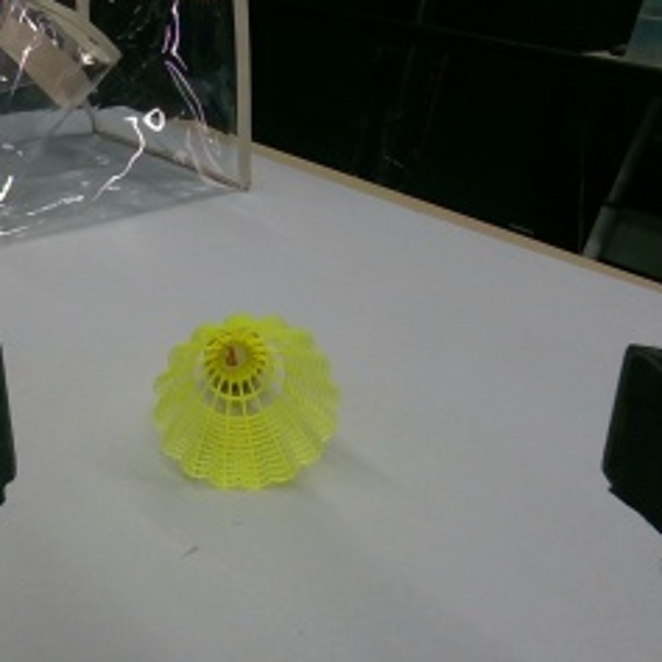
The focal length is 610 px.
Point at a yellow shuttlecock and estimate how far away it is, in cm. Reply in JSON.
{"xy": [247, 392], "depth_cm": 25.9}
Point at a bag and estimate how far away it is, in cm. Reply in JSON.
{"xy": [121, 96], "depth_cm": 56.6}
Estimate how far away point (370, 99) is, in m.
1.749
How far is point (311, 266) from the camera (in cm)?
39.3
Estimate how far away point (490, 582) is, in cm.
19.8
